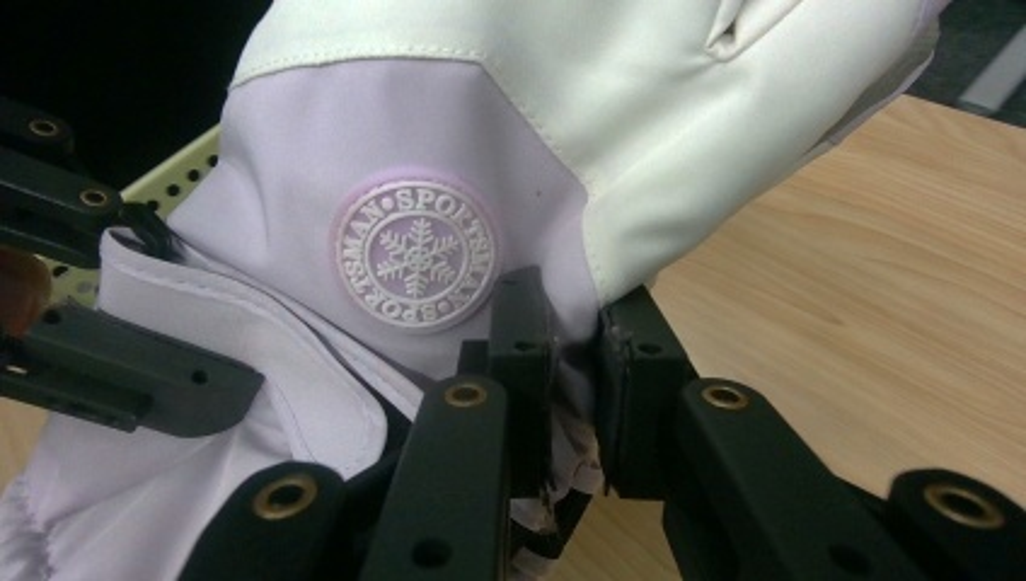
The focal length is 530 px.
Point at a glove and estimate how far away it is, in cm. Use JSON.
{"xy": [509, 134], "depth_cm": 8.1}
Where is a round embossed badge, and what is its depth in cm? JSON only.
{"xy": [414, 257], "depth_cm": 8.6}
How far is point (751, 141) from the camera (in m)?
0.076
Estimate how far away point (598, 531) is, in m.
0.241
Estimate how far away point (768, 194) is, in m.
0.329
